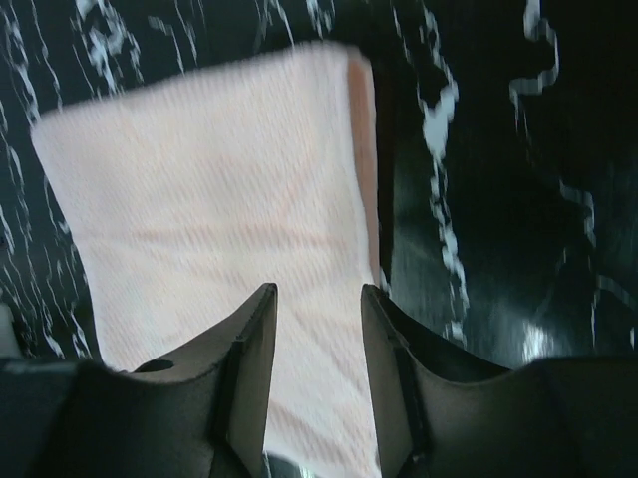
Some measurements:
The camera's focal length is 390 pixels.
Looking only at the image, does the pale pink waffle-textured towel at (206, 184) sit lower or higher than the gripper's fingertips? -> higher
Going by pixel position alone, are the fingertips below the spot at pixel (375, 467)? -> no
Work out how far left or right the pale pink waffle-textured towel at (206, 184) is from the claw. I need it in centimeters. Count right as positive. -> -6.7
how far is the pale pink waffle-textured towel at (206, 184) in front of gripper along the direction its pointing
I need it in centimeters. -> 9.5
